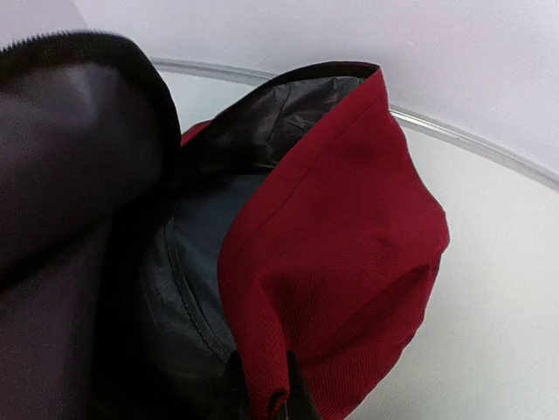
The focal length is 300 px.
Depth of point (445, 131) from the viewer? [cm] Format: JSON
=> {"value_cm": 34.4}
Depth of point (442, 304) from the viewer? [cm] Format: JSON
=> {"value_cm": 24.7}
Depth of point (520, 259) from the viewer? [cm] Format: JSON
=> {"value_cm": 25.2}
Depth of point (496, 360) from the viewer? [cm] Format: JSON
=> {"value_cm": 21.2}
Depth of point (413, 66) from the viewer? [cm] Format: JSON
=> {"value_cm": 31.3}
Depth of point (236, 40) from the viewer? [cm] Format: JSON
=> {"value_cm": 39.8}
